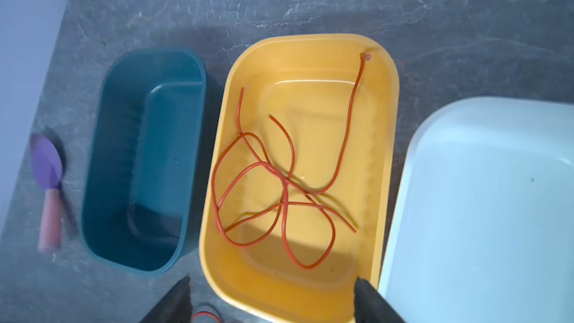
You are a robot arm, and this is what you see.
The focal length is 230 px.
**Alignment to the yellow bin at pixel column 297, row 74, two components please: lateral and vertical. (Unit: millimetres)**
right 33mm and up 48mm

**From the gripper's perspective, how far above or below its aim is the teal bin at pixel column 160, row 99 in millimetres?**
up 6mm

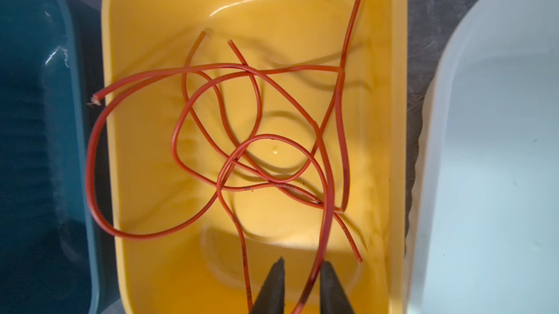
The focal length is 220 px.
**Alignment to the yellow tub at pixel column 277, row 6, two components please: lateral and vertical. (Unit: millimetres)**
left 16mm and up 103mm

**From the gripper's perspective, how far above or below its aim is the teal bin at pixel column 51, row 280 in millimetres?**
down 113mm

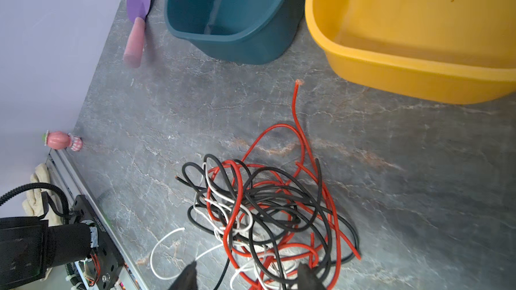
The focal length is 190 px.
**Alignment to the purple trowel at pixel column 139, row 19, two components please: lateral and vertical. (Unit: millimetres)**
left 195mm and up 153mm

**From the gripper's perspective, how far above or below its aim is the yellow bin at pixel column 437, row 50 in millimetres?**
up 95mm

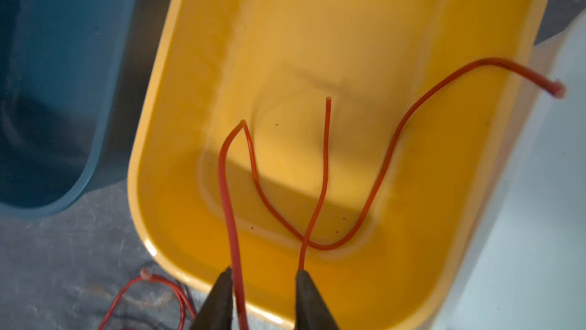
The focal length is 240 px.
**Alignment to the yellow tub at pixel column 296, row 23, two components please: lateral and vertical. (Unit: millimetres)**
right 26mm and up 85mm

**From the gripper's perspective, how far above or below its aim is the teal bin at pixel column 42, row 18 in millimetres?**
up 88mm

